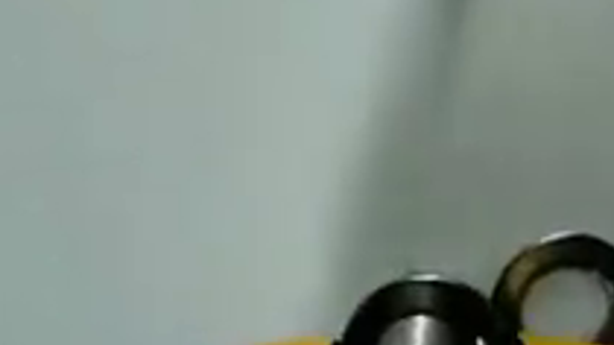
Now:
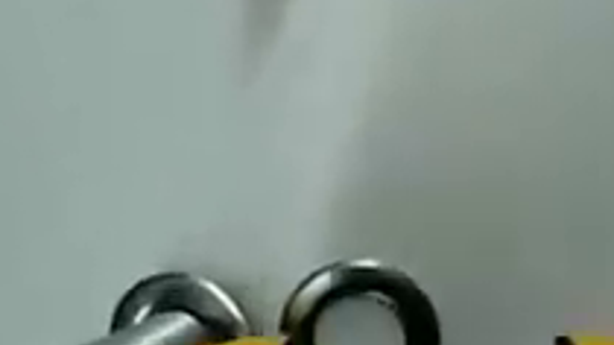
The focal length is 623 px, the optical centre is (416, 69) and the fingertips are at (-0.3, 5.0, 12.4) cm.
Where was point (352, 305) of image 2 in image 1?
[560, 275]
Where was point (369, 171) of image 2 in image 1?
[563, 146]
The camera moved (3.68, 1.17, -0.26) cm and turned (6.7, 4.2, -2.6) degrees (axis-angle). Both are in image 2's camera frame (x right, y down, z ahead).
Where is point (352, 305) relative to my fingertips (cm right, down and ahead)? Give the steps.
Same point in image 1: (560, 275)
Lens distortion: significant, but it mostly cancels in the depth
With the camera's turn undone = (560, 275) rotated by (-6.7, -4.2, 2.6) degrees = (507, 362)
Shift in x = 507 - 352 = 155 px
Pixels from centre = 507 - 416 = 91 px
Depth = (focal length * move right - pixels from centre * move ahead) / shift = (623 * 3.68 - 91 * (-0.26)) / 155 = (2292.64 - (-23.66)) / 155 = 2316.3 / 155 = 14.9 cm
Right of the camera ~ -1.6 cm
Down from the camera ~ 6.0 cm
From the fingertips = (right, down, depth) - fingertips = (-1.6, 6.0, 14.9) - (-0.3, 5.0, 12.4) = (-1.3, 1.0, 2.5) cm
Between the fingers? no
